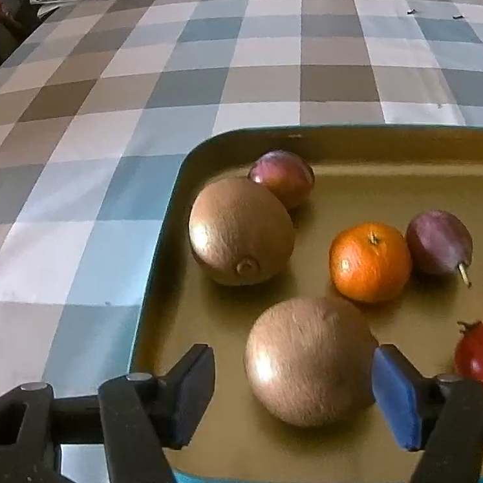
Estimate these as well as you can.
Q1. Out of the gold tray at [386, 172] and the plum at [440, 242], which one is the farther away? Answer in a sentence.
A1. The farther one is the gold tray.

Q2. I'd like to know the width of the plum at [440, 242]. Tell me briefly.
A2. About 4 centimetres across.

